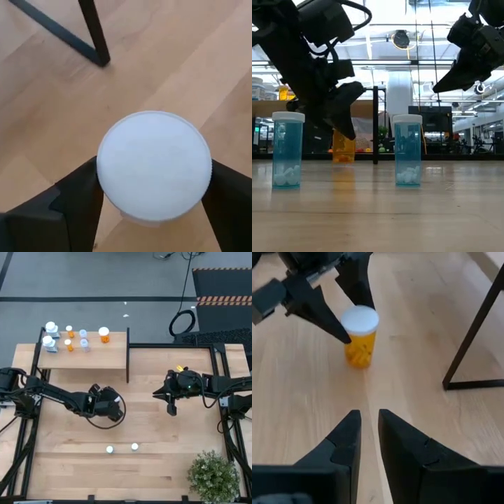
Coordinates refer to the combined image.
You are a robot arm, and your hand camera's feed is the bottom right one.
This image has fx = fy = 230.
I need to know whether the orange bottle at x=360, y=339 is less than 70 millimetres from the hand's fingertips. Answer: No.
